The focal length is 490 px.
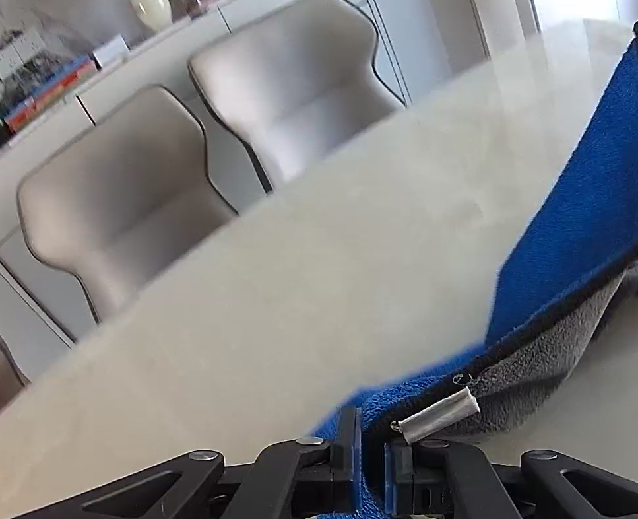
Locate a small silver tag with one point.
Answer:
[437, 420]

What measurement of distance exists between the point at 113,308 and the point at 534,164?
0.91 meters

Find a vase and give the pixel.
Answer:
(150,0)

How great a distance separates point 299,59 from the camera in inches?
43.41

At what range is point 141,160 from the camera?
3.297ft

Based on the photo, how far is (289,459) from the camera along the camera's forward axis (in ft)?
0.30

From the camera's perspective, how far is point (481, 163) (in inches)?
19.35

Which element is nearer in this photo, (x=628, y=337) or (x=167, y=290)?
(x=628, y=337)

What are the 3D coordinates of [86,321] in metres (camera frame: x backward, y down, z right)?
(-1.296, 0.162, -0.672)

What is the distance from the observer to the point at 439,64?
148.7cm

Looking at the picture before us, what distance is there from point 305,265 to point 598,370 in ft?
0.96

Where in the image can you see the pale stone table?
(301, 280)

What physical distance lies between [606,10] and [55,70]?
6.583 feet

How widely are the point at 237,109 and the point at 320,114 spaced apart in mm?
211

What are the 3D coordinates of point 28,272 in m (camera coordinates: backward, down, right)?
(-1.158, 0.017, -0.786)

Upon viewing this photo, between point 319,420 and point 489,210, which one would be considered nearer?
point 319,420

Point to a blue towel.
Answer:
(593,202)

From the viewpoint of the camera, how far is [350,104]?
3.837 feet

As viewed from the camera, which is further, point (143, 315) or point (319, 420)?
point (143, 315)

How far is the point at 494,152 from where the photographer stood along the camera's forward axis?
49.9cm

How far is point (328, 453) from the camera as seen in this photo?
103mm
